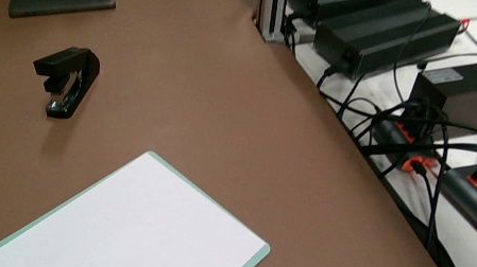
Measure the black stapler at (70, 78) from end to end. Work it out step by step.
True size ≈ 8.3 cm
Endpoints: (63, 50), (77, 105)
Apparent size = sqrt((77 - 63)^2 + (105 - 50)^2) = 57 px
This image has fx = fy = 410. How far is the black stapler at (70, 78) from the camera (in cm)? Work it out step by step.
Depth = focal length * true size / apparent size = 410 * 8.3 / 57 = 59.7 cm
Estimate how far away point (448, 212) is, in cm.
52.1
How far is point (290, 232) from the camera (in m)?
0.485
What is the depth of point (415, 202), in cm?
52.9
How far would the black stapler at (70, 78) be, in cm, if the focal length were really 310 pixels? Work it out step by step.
Depth = focal length * true size / apparent size = 310 * 8.3 / 57 = 45.1 cm
